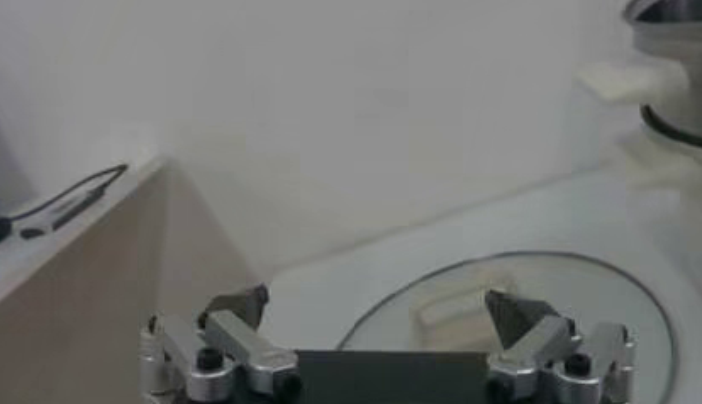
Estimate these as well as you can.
the point at [167, 21] depth: 0.658 m
the point at [182, 226] camera range: 0.762 m
true distance the point at [333, 163] to the point at [424, 73]: 0.160 m
the point at [333, 163]-the point at [631, 190] closer to camera: The point at [631, 190]
